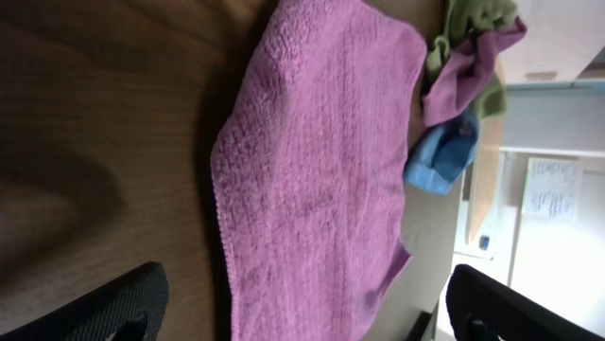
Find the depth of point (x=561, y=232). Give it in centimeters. 292.3 cm
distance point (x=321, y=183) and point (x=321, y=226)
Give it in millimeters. 33 mm
